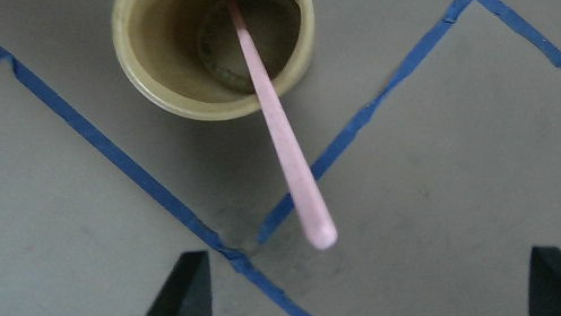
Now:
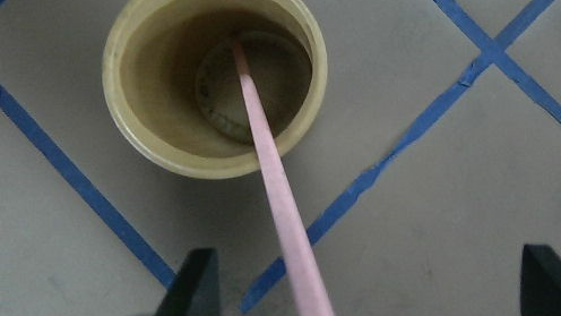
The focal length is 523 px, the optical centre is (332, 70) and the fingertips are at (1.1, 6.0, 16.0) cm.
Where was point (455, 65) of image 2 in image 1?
[438, 3]
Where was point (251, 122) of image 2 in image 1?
[250, 69]
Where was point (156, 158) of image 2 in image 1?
[168, 106]
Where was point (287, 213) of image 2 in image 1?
[286, 138]
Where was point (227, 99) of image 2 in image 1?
[228, 54]
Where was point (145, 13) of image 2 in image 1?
out of view
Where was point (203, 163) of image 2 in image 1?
[210, 108]
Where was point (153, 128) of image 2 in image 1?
[163, 82]
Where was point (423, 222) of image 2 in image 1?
[418, 150]
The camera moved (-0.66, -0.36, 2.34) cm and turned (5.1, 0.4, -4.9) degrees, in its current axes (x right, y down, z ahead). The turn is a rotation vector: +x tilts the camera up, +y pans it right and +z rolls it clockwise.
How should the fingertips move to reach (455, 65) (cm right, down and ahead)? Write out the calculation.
Match in image 1: (438, 3)
Lens distortion: small
Without the rotation = (438, 3) rotated by (-5.1, -0.4, 4.9) degrees = (437, 59)
Shift in x = 437 - 455 = -18 px
Pixels from centre = 437 - 332 = 105 px
Depth = (focal length · move right - pixels from centre · move ahead) / shift = (523 · (-0.66) - 105 · 2.34) / (-18) = (-345.18 - 245.7) / (-18) = -590.88 / (-18) = 32.8 cm
Right of the camera = (x - centre x) · depth / focal length = (455 - 332) · 32.8 / 523 = 7.7 cm
Down from the camera = (y - centre y) · depth / focal length = (65 - 70) · 32.8 / 523 = -0.3 cm
From the fingertips = (right, down, depth) - fingertips = (7.7, -0.3, 32.8) - (1.1, 6.0, 16.0) = (6.6, -6.3, 16.8) cm
If I closed now, would that point be between the fingertips? no
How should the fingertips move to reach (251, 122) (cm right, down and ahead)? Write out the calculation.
Match in image 1: (250, 69)
Lens distortion: small
Without the rotation = (250, 69) rotated by (-5.1, -0.4, 4.9) degrees = (244, 108)
Shift in y = 108 - 122 = -14 px
Pixels from centre = 108 - 70 = 38 px
Depth = (focal length · move down - pixels from centre · move ahead) / shift = (523 · (-0.36) - 38 · 2.34) / (-14) = (-188.28 - 88.92) / (-14) = -277.2 / (-14) = 19.8 cm
Right of the camera = (x - centre x) · depth / focal length = (251 - 332) · 19.8 / 523 = -3.1 cm
Down from the camera = (y - centre y) · depth / focal length = (122 - 70) · 19.8 / 523 = 2.0 cm
From the fingertips = (right, down, depth) - fingertips = (-3.1, 2.0, 19.8) - (1.1, 6.0, 16.0) = (-4.2, -4.0, 3.8) cm
If I closed now, would that point be between the fingertips? no
